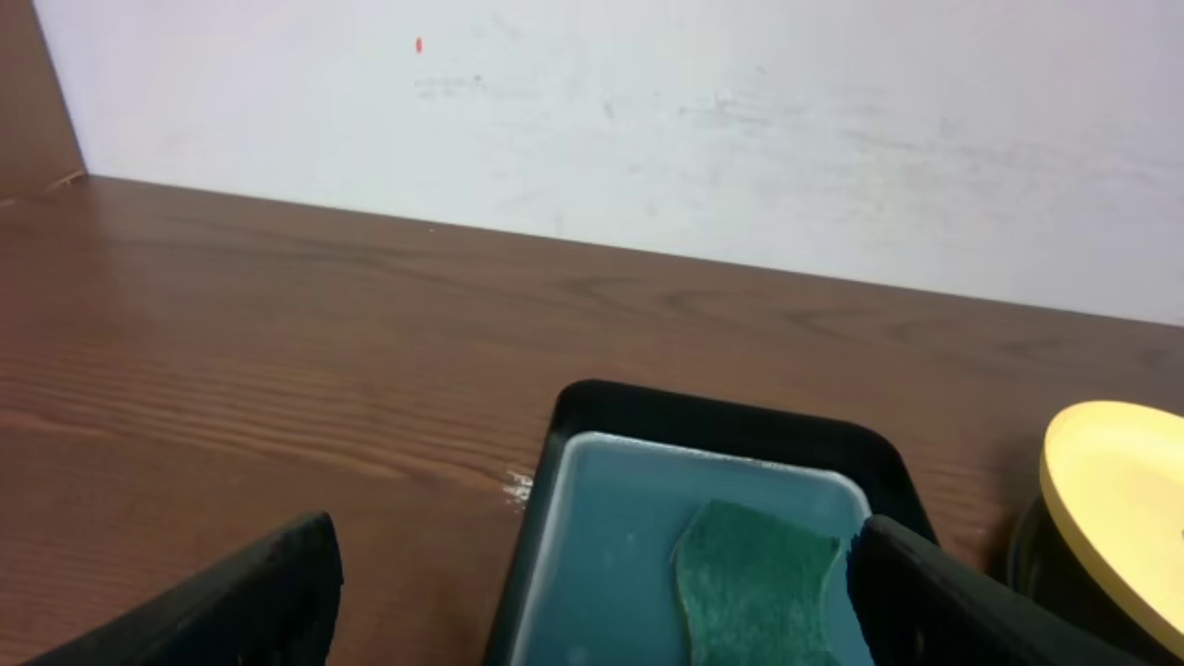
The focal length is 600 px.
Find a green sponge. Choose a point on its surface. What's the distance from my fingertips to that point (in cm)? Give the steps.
Where the fingertips would meet: at (590, 547), depth ≈ 9.5 cm
Green sponge: at (753, 563), depth ≈ 26.1 cm
Forward = object depth - fingertip depth = 26.1 - 9.5 = 16.6 cm
Right of the fingertips ≈ 6.9 cm
Down from the fingertips ≈ 6.6 cm
Total distance = sqrt(forward^2 + right^2 + down^2) = sqrt(16.6^2 + 6.9^2 + 6.6^2) = 19.2 cm
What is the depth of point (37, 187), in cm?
56.7
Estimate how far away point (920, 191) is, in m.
0.574
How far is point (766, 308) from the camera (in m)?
0.546
